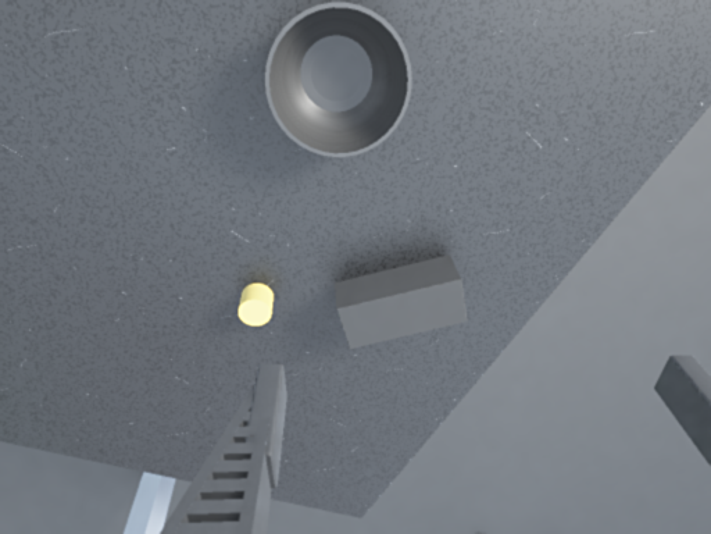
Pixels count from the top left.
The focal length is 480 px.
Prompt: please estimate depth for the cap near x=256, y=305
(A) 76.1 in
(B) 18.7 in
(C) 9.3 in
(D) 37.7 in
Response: B

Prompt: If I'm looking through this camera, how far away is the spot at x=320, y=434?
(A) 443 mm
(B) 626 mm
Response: B

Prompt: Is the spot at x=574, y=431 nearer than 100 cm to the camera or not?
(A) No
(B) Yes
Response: A

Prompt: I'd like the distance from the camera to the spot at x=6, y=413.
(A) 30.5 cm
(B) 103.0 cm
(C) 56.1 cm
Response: C

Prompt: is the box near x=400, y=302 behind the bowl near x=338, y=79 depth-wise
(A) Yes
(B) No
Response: A

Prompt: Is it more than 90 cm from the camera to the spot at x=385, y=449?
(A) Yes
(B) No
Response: B

